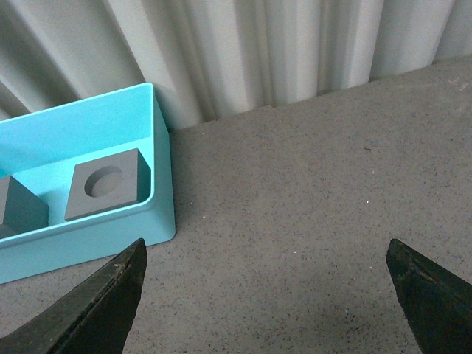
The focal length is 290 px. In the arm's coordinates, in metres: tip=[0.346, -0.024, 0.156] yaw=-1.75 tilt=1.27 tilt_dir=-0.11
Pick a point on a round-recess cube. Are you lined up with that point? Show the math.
Round-recess cube: at (105, 185)
Where the gripper would land if lowered straight down: below the image
Offset right in the image ≈ -0.213 m
Offset up in the image ≈ 0.194 m
Image right, in the arm's axes = (cos(yaw), sin(yaw)) = (cos(-1.75), sin(-1.75)) = (-0.178, -0.984)
Image up, in the arm's axes = (-sin(yaw), cos(yaw)) = (0.984, -0.178)
Move = offset right × image right + offset up × image up = -0.213 × (-0.178, -0.984) + 0.194 × (0.984, -0.178) = (0.229, 0.175) m
Goal = tip + move = (0.346, -0.024) + (0.229, 0.175) = (0.575, 0.151) m
Distance to move = √(0.229² + 0.175²) = 0.288 m
Lined up (within 0.02 m)? 0.288 ≥ 0.02, so no
